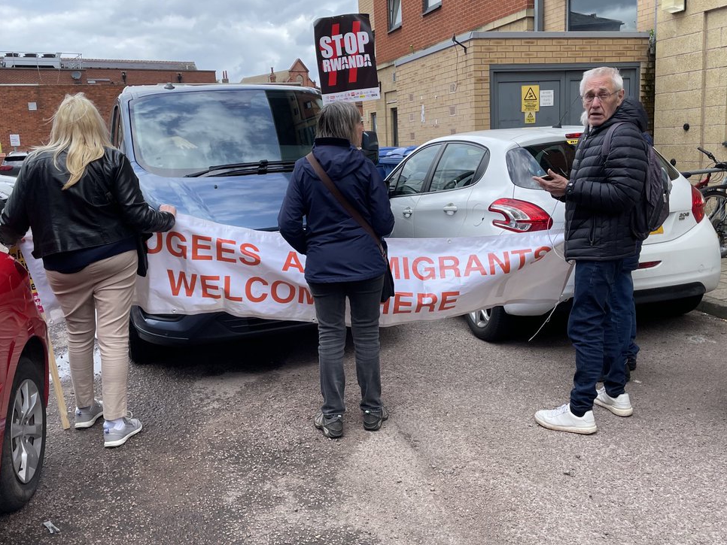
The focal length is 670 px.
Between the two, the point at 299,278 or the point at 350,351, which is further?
the point at 350,351

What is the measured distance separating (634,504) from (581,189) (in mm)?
1501

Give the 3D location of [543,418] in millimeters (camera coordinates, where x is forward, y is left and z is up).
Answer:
(3805, -1012, -818)

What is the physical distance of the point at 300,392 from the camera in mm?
4435

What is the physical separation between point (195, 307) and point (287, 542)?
1830mm

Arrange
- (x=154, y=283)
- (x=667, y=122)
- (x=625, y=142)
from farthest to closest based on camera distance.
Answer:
1. (x=667, y=122)
2. (x=154, y=283)
3. (x=625, y=142)

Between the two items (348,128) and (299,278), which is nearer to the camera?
(348,128)

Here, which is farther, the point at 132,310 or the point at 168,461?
the point at 132,310

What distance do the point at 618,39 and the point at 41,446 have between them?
386 inches

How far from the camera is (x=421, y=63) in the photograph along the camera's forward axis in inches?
494

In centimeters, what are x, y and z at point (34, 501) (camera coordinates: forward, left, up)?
(324, 156, -109)

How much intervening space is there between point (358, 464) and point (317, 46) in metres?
5.60

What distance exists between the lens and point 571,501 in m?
3.05

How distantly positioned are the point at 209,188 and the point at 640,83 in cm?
799

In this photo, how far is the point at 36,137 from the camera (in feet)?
164

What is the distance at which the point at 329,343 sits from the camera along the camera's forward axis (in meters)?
3.74

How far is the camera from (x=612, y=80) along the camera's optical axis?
134 inches

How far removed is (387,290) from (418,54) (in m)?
9.87

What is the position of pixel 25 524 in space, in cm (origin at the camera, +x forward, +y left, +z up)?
(305, 151, -112)

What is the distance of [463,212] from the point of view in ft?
16.9

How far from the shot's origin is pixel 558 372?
4.62 meters

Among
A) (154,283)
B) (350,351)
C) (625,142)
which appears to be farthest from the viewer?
(350,351)

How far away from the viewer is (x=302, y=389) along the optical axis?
4497 millimetres
